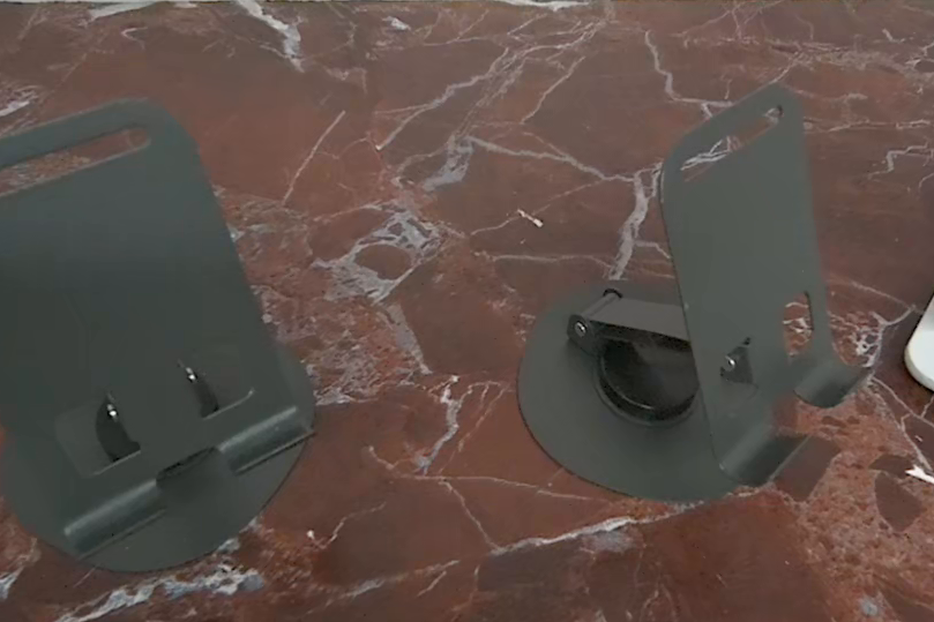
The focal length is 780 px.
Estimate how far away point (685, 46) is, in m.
0.384
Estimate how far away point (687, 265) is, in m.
0.179
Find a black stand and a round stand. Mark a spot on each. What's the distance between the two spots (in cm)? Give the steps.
Black stand: at (84, 283), depth: about 16.8 cm
Round stand: at (200, 485), depth: about 19.1 cm
Gap in the image plane: about 4.7 cm
Depth gap = 19.1 - 16.8 = 2.3 cm
Distance = sqrt(gap in the image plane^2 + depth gap^2) = sqrt(4.7^2 + 2.3^2) = 5.2 cm
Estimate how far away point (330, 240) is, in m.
0.284
